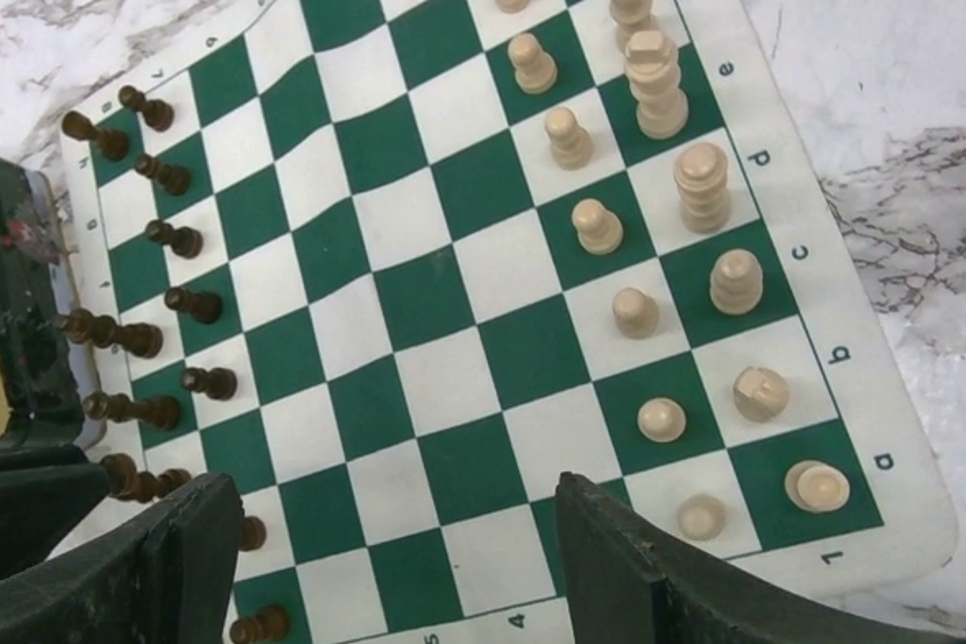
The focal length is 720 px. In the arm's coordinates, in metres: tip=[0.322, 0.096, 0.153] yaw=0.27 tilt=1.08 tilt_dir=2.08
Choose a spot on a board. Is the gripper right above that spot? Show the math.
Board: pixel (447, 381)
Spot straight below the gripper: (555, 497)
Error right in the picture ~ -0.042 m
Error up in the picture ~ 0.047 m
Picture right, in the arm's axes = (cos(yaw), sin(yaw)) = (cos(0.27), sin(0.27)) = (0.964, 0.267)
Picture up, in the arm's axes = (-sin(yaw), cos(yaw)) = (-0.267, 0.964)
Move = error right * picture right + error up * picture up = -0.042 * (0.964, 0.267) + 0.047 * (-0.267, 0.964) = (-0.053, 0.034) m
Target = tip + move = (0.322, 0.096) + (-0.053, 0.034) = (0.269, 0.130) m
Distance to move = sqrt((-0.053)**2 + 0.034**2) = 0.063 m
Lined up (within 0.02 m)? 0.063 >= 0.02, so no
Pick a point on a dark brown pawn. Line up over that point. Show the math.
Dark brown pawn: pixel (156, 114)
Spot straight below the gripper: (555, 497)
Error right in the picture ~ -0.194 m
Error up in the picture ~ 0.198 m
Picture right, in the arm's axes = (cos(yaw), sin(yaw)) = (cos(0.27), sin(0.27)) = (0.964, 0.267)
Picture up, in the arm's axes = (-sin(yaw), cos(yaw)) = (-0.267, 0.964)
Move = error right * picture right + error up * picture up = -0.194 * (0.964, 0.267) + 0.198 * (-0.267, 0.964) = (-0.240, 0.139) m
Target = tip + move = (0.322, 0.096) + (-0.240, 0.139) = (0.082, 0.235) m
Distance to move = sqrt((-0.240)**2 + 0.139**2) = 0.277 m
Lined up already (within 0.02 m)? 0.277 >= 0.02, so no
